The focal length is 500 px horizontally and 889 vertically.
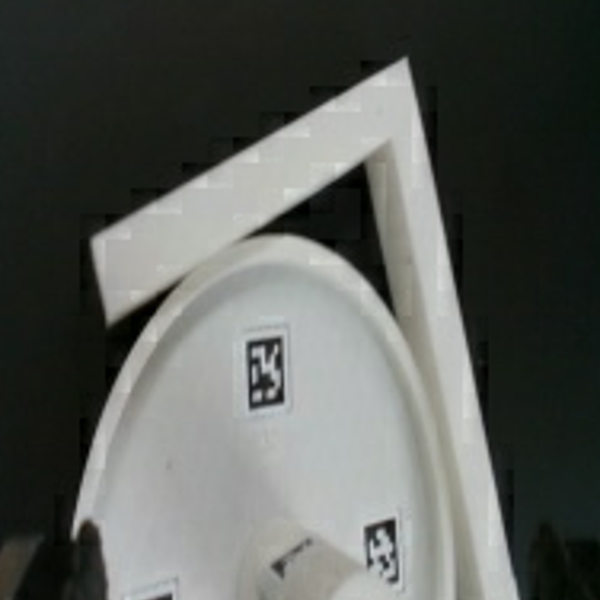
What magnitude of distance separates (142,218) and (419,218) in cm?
14.0

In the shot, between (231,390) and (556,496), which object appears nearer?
(231,390)

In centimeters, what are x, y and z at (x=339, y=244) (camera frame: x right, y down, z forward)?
(2.2, -1.8, 28.2)

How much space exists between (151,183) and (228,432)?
79 mm

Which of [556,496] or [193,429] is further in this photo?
[556,496]

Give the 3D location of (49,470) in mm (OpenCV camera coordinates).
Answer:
(-113, 43, 226)

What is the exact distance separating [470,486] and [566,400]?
110 mm

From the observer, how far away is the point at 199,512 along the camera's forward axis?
0.795 feet

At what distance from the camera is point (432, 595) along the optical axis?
0.277 meters

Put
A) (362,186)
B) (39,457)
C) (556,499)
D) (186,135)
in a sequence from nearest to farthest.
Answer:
(39,457), (186,135), (362,186), (556,499)

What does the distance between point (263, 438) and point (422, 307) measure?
0.092 metres

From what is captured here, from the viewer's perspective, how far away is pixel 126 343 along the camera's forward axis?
0.788 feet

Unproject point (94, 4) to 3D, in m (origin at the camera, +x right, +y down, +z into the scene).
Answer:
(-0.100, -0.080, 0.244)

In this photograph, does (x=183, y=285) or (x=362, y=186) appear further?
(x=362, y=186)

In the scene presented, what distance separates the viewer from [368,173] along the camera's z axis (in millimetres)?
289

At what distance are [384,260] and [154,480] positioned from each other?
14.2 centimetres

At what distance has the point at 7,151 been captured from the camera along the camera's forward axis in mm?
227

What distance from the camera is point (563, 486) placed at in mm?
330

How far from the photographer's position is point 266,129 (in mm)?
272

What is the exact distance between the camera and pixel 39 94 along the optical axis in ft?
0.765

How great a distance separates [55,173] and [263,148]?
0.317 feet

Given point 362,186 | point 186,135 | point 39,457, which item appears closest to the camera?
point 39,457

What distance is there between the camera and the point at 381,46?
0.300 m
